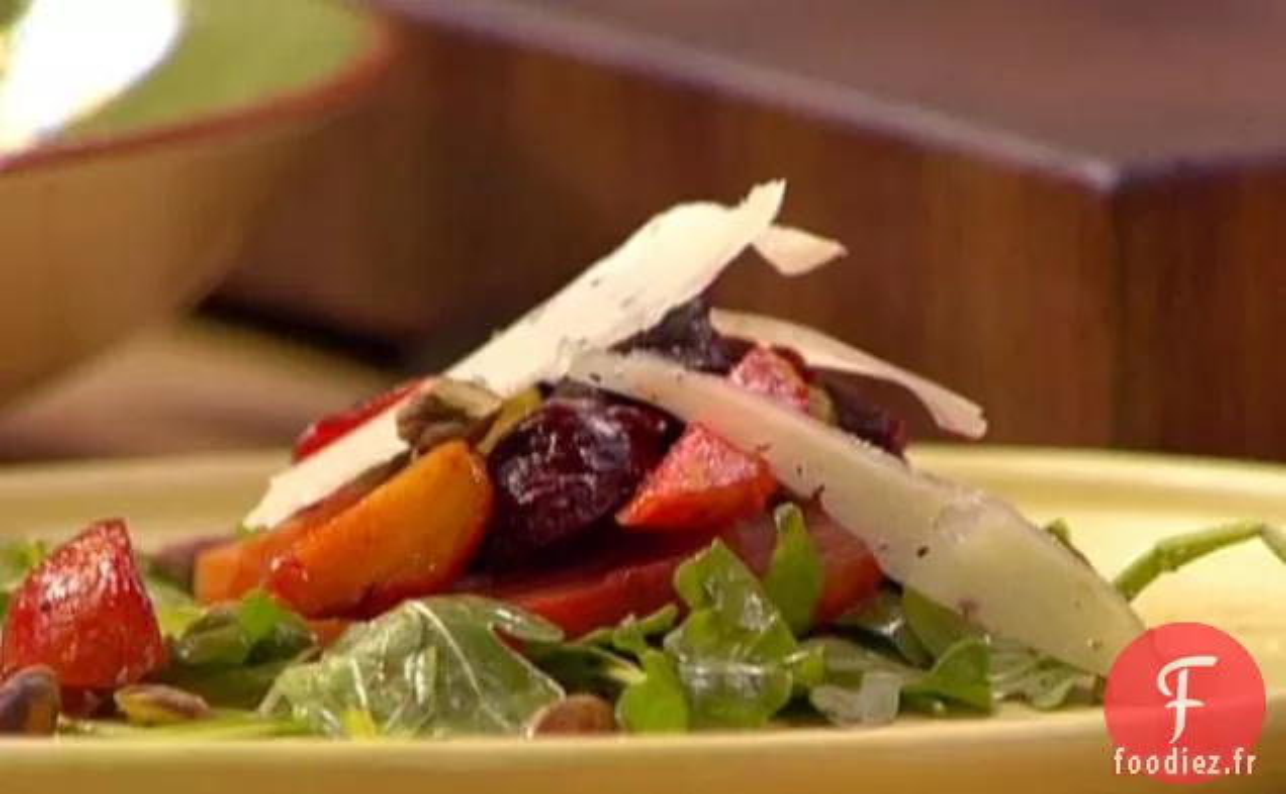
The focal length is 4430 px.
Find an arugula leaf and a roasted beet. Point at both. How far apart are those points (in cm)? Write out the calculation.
Arugula leaf: at (423, 673), depth ≈ 58.3 cm
Roasted beet: at (569, 471), depth ≈ 61.9 cm
Offset in the image plane ≈ 3.2 cm
Depth offset = 61.9 - 58.3 = 3.6 cm
Total distance = √(offset in the image plane² + depth offset²) = √(3.2² + 3.6²) = 4.8 cm
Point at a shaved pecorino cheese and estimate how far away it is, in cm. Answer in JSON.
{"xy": [577, 322], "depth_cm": 65.1}
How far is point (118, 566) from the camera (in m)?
0.614
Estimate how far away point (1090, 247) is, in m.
0.857
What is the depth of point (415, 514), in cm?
61.8
